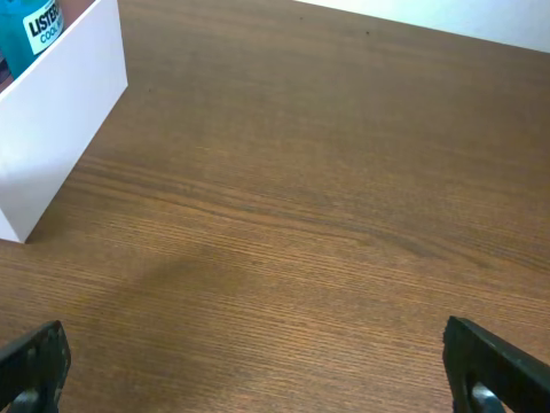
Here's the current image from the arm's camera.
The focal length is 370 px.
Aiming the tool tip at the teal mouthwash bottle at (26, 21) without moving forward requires 14 centimetres to the left and 8 centimetres up.
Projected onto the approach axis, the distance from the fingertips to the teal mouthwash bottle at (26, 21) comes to 19 centimetres.
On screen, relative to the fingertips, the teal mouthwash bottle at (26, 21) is higher.
